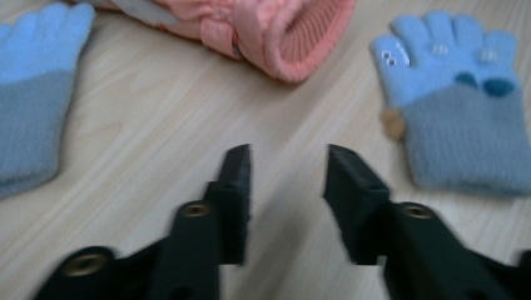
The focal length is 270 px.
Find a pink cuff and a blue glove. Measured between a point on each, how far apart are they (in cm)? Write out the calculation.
Pink cuff: at (301, 31), depth ~ 15.3 cm
Blue glove: at (457, 94), depth ~ 14.2 cm
Offset in the image plane ~ 9.0 cm
Depth offset = 15.3 - 14.2 = 1.1 cm
Distance = sqrt(offset in the image plane**2 + depth offset**2) = sqrt(9.0**2 + 1.1**2) = 9.1 cm
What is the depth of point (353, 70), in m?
0.166
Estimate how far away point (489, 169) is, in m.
0.119
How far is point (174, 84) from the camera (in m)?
0.160
